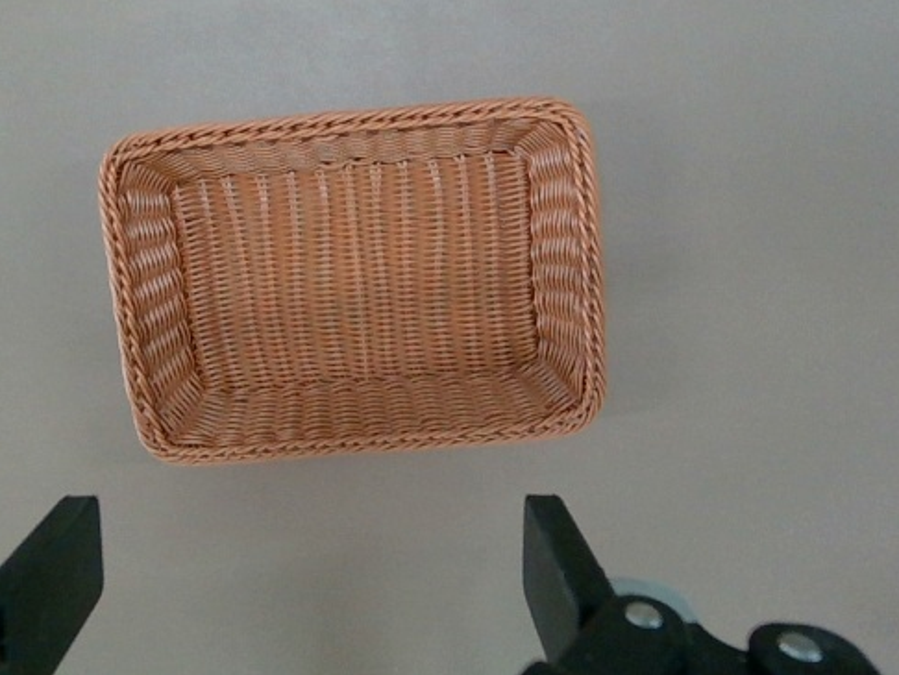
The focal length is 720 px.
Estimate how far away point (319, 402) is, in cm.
55.3
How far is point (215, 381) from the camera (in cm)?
57.0
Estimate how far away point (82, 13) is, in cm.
53.4
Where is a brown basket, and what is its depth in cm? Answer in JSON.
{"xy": [339, 280], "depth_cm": 55.6}
